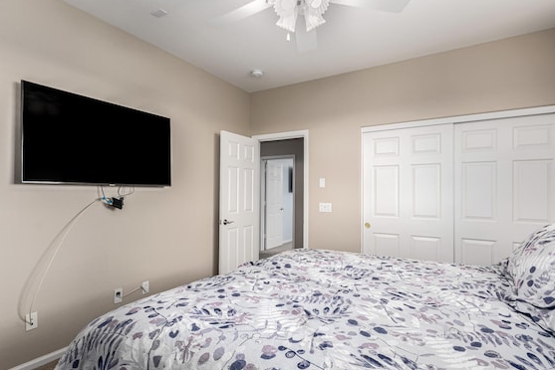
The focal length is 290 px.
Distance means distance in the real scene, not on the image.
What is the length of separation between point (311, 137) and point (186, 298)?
2.78 metres

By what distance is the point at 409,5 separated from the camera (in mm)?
2286

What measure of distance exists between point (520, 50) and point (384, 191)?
172cm

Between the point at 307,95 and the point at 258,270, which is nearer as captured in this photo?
the point at 258,270

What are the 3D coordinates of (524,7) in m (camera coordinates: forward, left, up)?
(2.34, -1.89, 1.36)

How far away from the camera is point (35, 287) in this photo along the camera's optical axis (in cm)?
197

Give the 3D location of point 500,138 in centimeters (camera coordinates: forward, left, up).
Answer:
(282, -208, 43)

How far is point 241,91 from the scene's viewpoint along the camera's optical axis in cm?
403

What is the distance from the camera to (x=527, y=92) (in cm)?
270

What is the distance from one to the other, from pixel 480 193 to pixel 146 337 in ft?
10.1

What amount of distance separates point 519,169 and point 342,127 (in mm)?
1717

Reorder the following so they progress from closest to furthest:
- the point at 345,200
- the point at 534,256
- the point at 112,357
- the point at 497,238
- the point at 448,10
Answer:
the point at 112,357
the point at 534,256
the point at 448,10
the point at 497,238
the point at 345,200

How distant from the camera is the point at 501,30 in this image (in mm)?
2667

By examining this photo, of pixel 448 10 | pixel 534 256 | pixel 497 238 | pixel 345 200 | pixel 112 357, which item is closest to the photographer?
pixel 112 357

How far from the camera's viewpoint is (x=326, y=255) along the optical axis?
2.29m

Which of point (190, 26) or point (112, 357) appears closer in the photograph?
point (112, 357)

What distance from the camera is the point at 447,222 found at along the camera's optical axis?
3.00 m

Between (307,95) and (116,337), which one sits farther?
(307,95)

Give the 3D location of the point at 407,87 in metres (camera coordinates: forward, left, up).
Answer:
(3.19, -1.37, 1.04)

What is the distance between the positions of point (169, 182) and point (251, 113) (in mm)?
1760

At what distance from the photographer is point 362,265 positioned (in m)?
1.98

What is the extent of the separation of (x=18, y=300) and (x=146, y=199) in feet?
3.82

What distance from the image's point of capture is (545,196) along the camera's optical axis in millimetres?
2635
